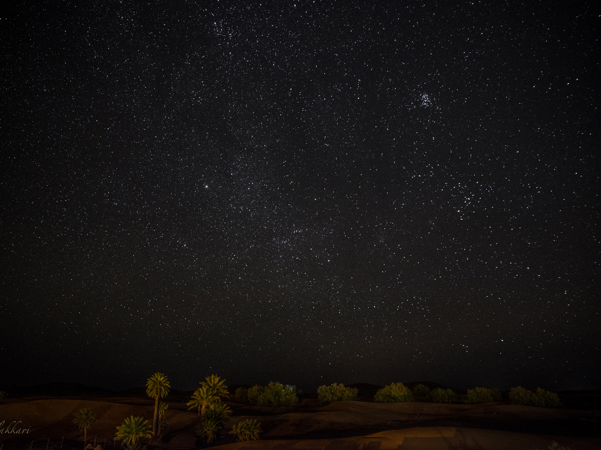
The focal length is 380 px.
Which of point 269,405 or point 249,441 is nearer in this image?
point 249,441

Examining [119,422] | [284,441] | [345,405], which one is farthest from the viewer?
[345,405]

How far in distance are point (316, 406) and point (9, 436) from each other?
39760 millimetres

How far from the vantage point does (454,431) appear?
2997cm

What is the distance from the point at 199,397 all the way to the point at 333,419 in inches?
663

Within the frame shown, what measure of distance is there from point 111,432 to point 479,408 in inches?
1751

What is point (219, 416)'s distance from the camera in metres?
35.6

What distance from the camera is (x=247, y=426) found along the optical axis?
3384 cm

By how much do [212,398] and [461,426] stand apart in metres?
24.4

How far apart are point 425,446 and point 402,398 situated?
35.9 m

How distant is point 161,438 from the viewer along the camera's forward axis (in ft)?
122

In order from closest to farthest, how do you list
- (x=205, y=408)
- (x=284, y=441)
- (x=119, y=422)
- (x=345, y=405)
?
(x=284, y=441)
(x=205, y=408)
(x=119, y=422)
(x=345, y=405)

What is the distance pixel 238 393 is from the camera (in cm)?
6787

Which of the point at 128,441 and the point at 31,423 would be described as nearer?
the point at 128,441

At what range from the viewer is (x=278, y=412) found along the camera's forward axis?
5526 cm

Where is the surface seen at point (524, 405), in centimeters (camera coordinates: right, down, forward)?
(2900, 2376, 4919)

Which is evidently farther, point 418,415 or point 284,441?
point 418,415

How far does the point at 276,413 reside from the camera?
177 feet

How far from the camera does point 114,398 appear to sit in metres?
68.6

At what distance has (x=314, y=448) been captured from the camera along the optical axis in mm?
27321

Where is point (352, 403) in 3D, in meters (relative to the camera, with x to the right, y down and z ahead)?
(7.74, 27.08, 56.79)

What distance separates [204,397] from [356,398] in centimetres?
3555

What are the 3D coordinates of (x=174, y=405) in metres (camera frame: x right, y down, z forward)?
(-20.42, 29.70, 62.12)
